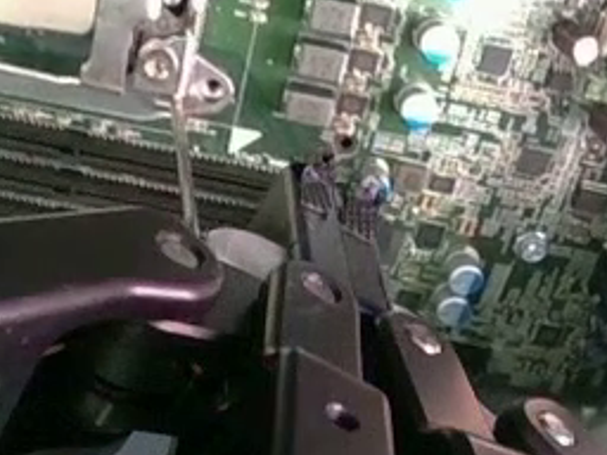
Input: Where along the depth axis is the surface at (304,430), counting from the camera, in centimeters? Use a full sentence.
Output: Relative to the camera, the surface at (304,430) sits at a depth of 9.0 cm.
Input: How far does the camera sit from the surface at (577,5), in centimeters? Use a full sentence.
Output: Relative to the camera, the surface at (577,5) sits at a depth of 20.3 cm.
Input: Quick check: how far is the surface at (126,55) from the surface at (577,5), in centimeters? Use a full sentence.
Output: The straight-line distance between the surface at (126,55) and the surface at (577,5) is 9.5 cm.
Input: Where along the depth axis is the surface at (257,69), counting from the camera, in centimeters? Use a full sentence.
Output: From where the picture was taken, the surface at (257,69) is about 20.9 cm away.
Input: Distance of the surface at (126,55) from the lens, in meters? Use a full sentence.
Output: The surface at (126,55) is at a depth of 0.199 m.
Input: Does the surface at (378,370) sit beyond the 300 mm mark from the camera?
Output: no
